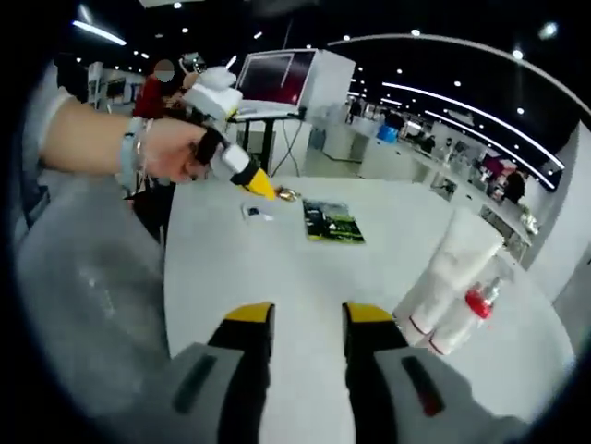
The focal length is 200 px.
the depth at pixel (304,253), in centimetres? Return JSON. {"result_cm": 32.5}
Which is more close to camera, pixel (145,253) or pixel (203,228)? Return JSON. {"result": "pixel (145,253)"}
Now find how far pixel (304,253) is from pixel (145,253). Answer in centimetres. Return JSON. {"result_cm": 26.1}
